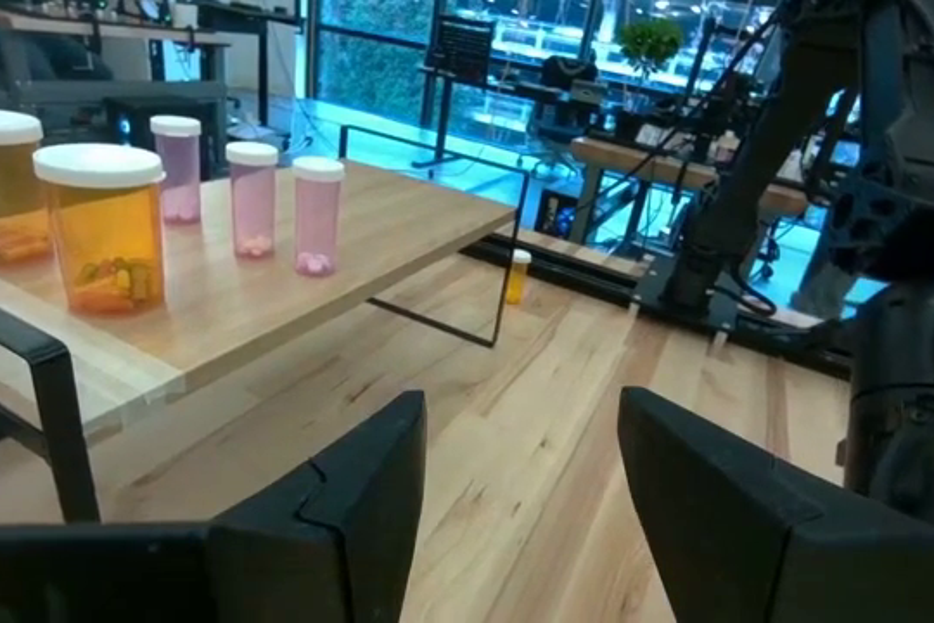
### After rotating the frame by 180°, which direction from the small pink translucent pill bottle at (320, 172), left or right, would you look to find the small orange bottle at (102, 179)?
right

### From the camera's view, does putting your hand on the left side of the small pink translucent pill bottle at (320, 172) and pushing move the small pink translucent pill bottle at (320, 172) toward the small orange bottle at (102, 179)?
no

